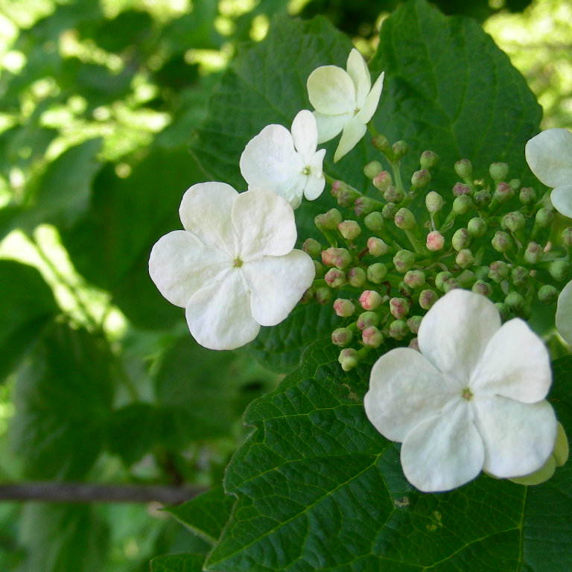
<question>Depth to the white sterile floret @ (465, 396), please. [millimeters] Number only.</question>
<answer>115</answer>
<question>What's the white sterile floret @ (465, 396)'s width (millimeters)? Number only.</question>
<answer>21</answer>
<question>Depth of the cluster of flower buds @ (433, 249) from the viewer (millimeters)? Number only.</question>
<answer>127</answer>
